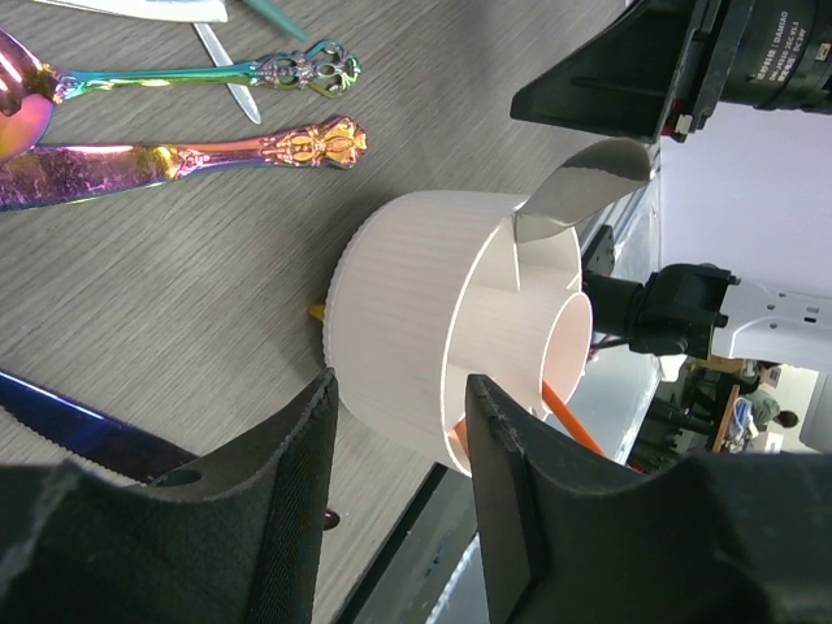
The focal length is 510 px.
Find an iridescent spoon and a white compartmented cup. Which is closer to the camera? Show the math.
Iridescent spoon: at (33, 85), depth ≈ 15.5 cm
White compartmented cup: at (437, 299), depth ≈ 21.4 cm
Compare the depths: 15.5 < 21.4
Closer: iridescent spoon
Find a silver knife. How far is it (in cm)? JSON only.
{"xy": [206, 33], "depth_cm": 19.8}
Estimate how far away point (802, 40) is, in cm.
24.3
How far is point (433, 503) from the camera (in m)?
0.422
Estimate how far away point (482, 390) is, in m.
0.123
